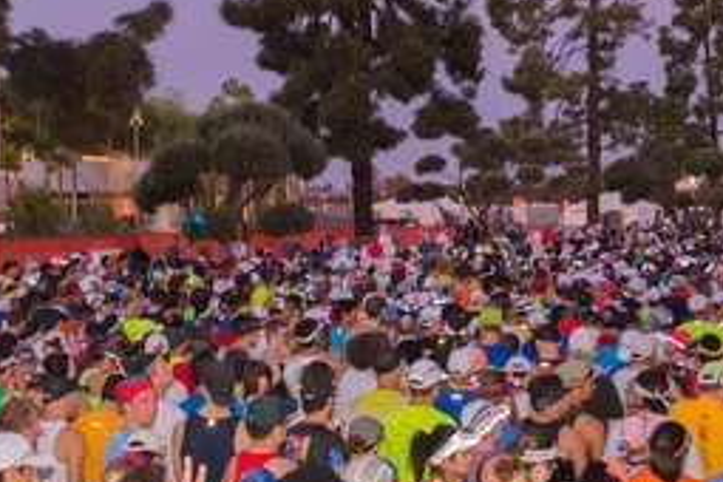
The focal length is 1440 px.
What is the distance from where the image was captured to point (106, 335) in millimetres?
11390

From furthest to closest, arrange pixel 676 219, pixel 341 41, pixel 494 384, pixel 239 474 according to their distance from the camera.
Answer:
pixel 676 219, pixel 341 41, pixel 494 384, pixel 239 474

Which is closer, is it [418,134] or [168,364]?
[168,364]

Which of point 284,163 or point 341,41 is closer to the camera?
point 284,163

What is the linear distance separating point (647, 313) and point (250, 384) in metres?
5.13

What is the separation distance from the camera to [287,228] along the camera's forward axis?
34431 millimetres

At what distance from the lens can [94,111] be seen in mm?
28620

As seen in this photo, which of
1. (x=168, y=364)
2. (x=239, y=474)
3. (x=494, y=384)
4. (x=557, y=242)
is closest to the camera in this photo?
(x=239, y=474)

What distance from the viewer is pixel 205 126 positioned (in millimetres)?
35040

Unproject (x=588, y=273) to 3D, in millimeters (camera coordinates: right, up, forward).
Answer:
(2932, -421, 18674)

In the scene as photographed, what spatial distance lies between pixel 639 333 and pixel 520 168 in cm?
3769

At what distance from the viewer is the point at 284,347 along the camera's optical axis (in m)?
11.6

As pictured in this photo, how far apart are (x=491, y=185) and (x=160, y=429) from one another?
36.0 m

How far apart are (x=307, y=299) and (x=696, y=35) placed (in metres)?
47.7

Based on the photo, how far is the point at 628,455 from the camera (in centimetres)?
671

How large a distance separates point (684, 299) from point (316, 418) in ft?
23.2

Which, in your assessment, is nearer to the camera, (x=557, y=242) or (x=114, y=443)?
(x=114, y=443)

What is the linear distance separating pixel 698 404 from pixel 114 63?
70.5 ft

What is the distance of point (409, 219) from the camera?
5851 centimetres

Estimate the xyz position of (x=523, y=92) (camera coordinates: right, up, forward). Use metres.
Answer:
(5.38, 4.97, 48.01)

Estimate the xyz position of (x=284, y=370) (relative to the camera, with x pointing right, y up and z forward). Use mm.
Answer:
(-566, -951, 10582)

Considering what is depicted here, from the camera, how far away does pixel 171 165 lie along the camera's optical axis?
111ft

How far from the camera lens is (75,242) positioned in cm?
3317
